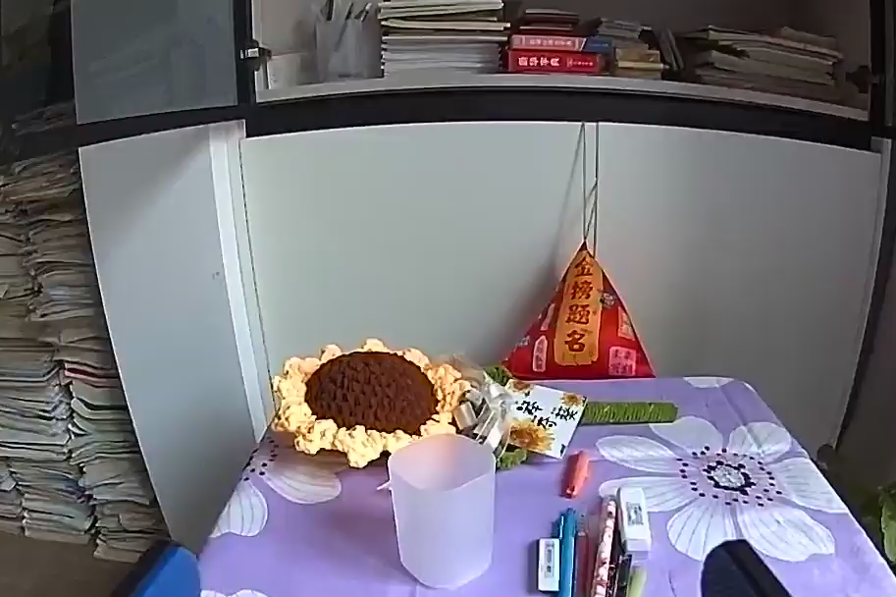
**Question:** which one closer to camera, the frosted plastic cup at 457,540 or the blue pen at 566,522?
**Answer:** the frosted plastic cup

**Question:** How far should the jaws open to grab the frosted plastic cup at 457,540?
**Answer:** 7.2 centimeters

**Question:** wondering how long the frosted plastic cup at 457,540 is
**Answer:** 11.6 centimeters

